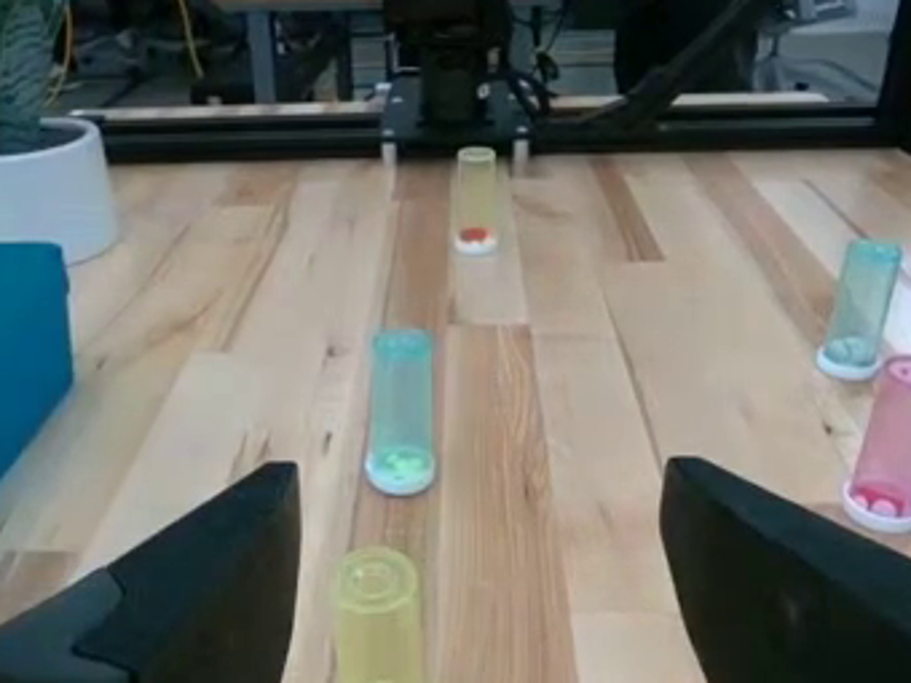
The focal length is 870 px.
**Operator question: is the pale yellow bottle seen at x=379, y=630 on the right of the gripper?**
no

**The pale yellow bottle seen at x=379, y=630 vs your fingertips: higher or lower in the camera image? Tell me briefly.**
In the camera image, the pale yellow bottle seen at x=379, y=630 appears lower than the fingertips.

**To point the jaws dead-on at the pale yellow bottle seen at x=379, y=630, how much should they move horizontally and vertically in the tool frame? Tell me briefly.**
It's 0.7 in left and 3.4 in down.

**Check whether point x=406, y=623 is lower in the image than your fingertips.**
Yes.

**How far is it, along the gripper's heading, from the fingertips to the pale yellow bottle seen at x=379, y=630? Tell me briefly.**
About 3.4 in along the axis.

